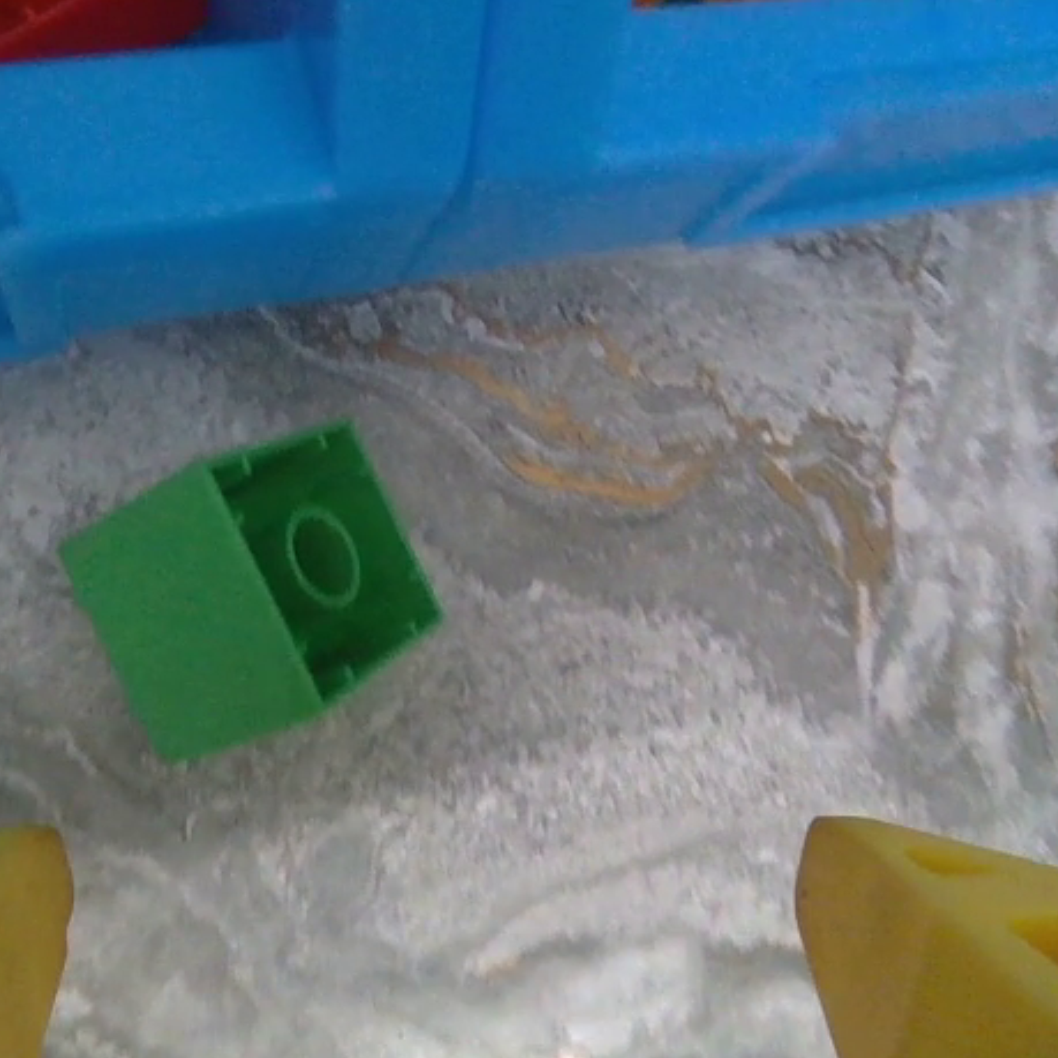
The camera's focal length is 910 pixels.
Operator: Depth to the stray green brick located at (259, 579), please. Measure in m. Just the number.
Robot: 0.100
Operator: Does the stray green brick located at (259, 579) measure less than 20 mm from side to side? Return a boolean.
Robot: False
